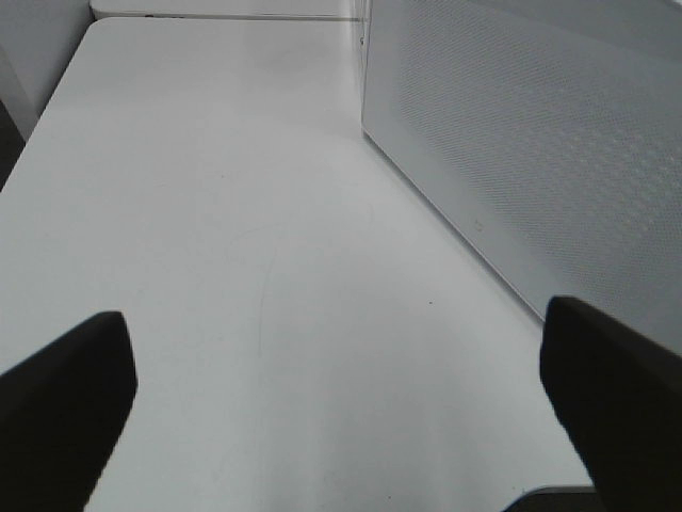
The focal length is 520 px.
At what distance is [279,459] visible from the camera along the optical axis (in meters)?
0.336

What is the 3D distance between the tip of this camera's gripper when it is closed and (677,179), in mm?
230

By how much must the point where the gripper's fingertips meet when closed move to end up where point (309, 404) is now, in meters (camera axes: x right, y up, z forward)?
(-0.020, -0.085, 0.238)

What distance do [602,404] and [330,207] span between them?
0.386 meters

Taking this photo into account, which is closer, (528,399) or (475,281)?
(528,399)

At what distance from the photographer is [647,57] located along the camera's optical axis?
256 mm

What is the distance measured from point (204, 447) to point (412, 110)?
1.004ft

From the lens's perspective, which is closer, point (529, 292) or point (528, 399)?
point (528, 399)

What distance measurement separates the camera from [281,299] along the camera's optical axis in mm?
412

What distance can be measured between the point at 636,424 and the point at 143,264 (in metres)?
0.401

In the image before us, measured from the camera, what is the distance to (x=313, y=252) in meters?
0.444

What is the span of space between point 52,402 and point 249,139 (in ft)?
1.529

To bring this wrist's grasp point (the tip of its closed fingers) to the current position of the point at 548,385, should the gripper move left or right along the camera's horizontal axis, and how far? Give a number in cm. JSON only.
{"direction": "right", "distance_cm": 4.8}

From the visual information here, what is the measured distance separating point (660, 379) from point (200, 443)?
0.313 metres

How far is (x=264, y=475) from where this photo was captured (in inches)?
12.96

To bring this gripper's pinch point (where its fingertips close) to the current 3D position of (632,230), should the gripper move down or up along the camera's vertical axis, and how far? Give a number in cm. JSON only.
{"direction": "up", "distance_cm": 3.3}

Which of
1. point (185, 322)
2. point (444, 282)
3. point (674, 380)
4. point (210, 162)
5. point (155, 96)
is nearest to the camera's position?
point (674, 380)

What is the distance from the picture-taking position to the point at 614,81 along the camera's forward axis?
10.89 inches

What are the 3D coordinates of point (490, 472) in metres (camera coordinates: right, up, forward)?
(0.096, -0.151, 0.335)

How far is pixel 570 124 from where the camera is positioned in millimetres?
312

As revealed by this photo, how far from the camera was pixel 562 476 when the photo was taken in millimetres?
335

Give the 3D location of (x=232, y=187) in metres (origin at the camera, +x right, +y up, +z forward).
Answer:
(-0.099, 0.042, 0.491)

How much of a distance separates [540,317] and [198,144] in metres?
0.355

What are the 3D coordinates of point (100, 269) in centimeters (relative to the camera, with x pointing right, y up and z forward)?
(-19.2, -3.0, 42.7)

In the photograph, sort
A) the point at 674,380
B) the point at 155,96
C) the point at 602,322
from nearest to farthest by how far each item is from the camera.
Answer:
1. the point at 674,380
2. the point at 602,322
3. the point at 155,96

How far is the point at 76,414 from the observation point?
0.319ft

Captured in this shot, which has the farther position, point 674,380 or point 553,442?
point 553,442
